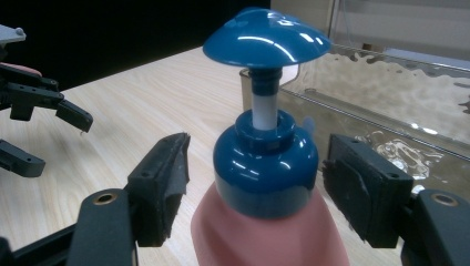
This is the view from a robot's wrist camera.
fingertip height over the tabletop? 4.5 in
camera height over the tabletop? 7.3 in
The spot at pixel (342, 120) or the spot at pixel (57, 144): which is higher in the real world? the spot at pixel (342, 120)
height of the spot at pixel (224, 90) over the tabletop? 0.0 in
